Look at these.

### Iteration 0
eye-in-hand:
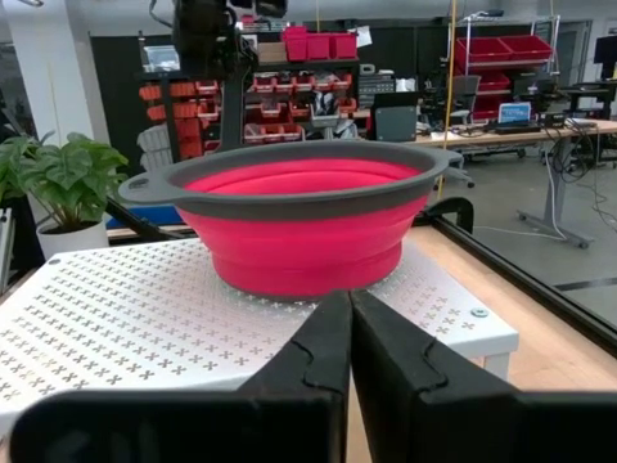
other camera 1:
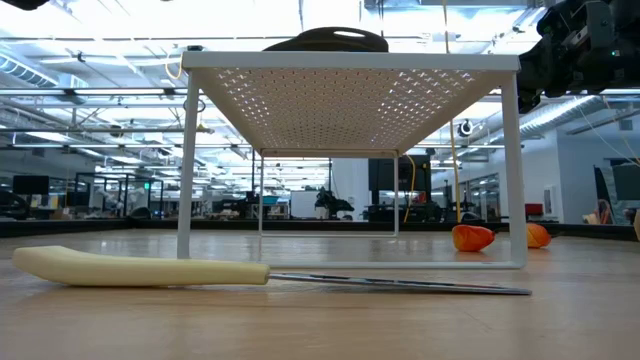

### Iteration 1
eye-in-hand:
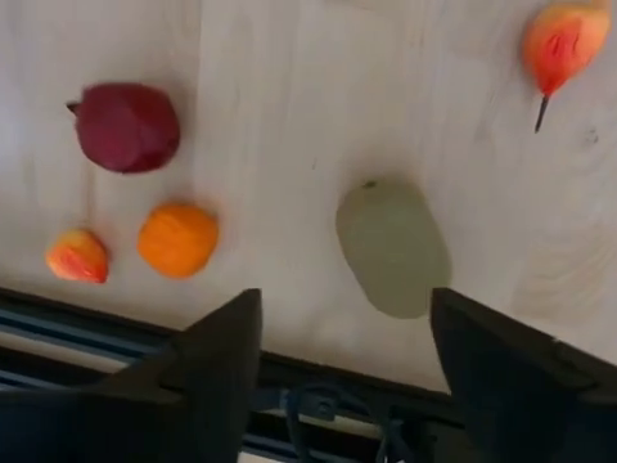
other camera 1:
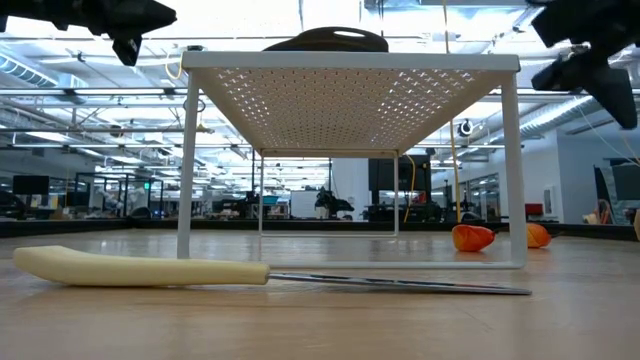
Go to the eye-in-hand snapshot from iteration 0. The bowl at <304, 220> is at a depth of 0.22 m.
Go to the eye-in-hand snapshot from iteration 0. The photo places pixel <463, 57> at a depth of 4.51 m.

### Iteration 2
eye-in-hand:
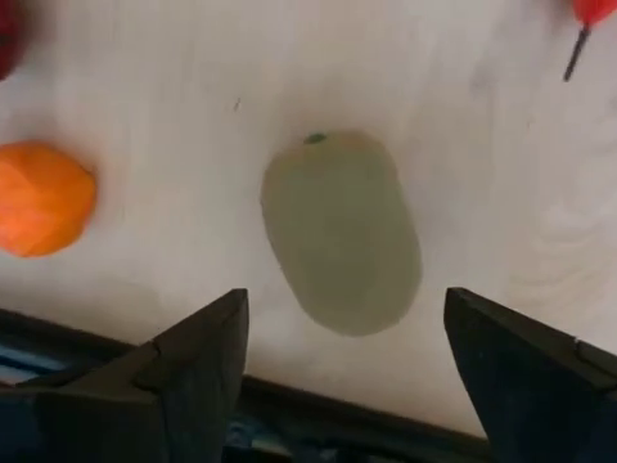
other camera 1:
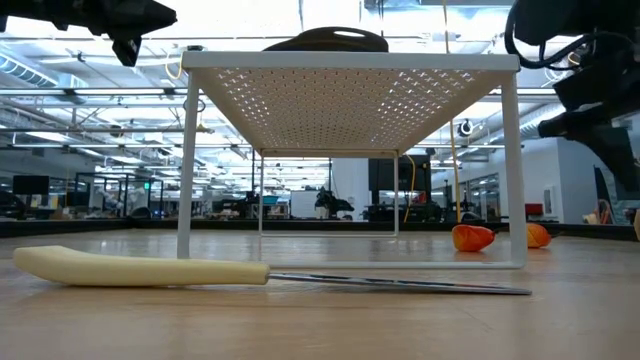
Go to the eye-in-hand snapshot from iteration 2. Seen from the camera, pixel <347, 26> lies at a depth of 0.14 m.
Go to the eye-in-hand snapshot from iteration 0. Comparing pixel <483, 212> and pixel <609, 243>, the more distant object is pixel <483, 212>.
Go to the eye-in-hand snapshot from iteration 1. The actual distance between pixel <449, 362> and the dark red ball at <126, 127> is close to 0.17 m.
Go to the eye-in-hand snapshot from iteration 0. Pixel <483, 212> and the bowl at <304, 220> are 3.54 m apart.
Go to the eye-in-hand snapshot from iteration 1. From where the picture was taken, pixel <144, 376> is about 0.06 m away.
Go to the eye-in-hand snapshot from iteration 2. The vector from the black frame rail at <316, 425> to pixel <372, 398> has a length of 0.03 m.
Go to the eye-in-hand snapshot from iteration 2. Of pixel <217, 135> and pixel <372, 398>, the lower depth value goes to pixel <217, 135>.
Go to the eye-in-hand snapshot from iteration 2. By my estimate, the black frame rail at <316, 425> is 0.20 m from the camera.
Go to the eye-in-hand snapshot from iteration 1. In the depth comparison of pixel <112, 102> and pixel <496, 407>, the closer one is pixel <496, 407>.
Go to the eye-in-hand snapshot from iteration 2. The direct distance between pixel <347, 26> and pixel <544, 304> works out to 0.14 m.
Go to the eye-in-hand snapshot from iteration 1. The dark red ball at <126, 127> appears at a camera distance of 0.19 m.
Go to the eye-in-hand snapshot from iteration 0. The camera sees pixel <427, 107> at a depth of 3.06 m.
